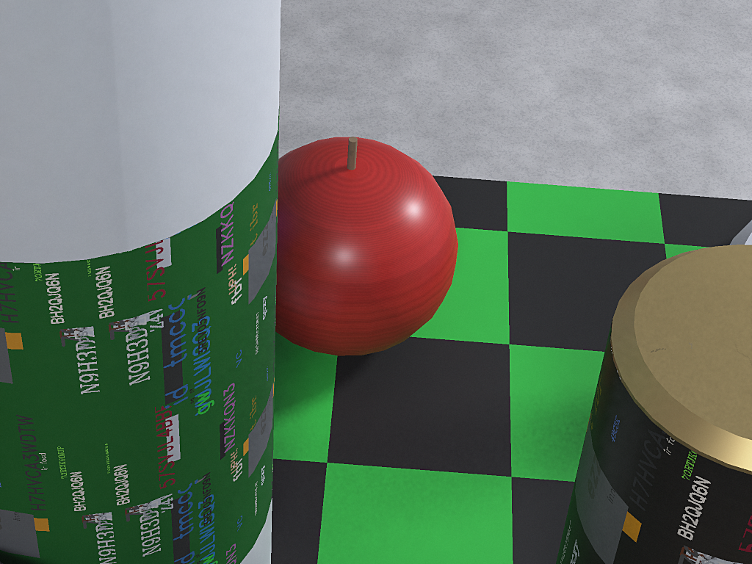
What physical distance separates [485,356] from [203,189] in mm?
213

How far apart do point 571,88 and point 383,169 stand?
4.496 ft

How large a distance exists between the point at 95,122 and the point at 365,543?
0.20 m

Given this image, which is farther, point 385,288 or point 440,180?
point 440,180

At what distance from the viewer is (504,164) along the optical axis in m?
1.67

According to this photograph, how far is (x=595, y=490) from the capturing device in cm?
33.4

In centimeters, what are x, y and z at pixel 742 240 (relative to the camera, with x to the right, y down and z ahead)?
(11.8, -1.3, 49.8)

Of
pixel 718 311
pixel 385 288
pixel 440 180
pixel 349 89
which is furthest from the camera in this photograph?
pixel 349 89

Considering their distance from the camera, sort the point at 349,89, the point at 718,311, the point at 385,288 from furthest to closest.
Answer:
the point at 349,89
the point at 385,288
the point at 718,311

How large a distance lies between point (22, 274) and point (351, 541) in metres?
0.17

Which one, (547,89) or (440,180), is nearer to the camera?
(440,180)

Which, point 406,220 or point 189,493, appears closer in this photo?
point 189,493

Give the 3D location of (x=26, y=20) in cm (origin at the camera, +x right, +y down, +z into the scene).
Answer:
(-5.4, -4.0, 23.7)

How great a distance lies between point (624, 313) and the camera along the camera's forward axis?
32.1 centimetres

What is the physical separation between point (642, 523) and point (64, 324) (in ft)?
0.41

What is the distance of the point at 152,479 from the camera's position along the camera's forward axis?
0.32 m

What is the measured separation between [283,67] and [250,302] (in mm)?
1490

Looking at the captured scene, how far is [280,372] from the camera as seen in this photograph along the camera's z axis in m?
0.47

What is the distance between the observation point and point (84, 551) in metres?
0.33

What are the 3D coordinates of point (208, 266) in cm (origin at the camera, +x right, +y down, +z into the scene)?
(-3.2, -0.3, 29.1)

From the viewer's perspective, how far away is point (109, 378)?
29.5cm

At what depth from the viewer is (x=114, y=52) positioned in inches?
9.66

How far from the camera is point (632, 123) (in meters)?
1.74
